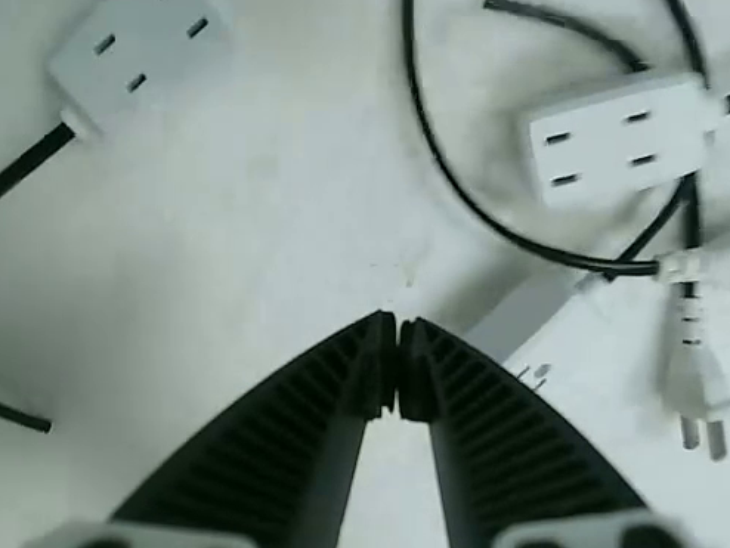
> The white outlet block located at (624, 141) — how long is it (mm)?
Approximately 57 mm.
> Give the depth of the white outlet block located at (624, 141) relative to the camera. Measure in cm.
Approximately 18.3 cm.
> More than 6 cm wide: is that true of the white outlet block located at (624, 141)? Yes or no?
No.
